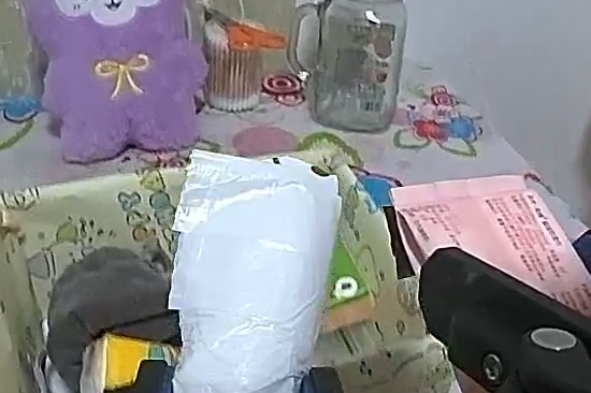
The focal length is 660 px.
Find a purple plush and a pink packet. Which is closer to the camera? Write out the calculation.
Purple plush: pixel (106, 3), depth: about 51.3 cm
Pink packet: pixel (494, 217), depth: about 14.7 cm
Depths: 14.7 < 51.3
Answer: pink packet
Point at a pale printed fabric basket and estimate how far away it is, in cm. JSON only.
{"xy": [393, 367], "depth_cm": 24.7}
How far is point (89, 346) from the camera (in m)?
0.281
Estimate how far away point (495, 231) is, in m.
0.143
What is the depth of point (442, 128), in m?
0.595
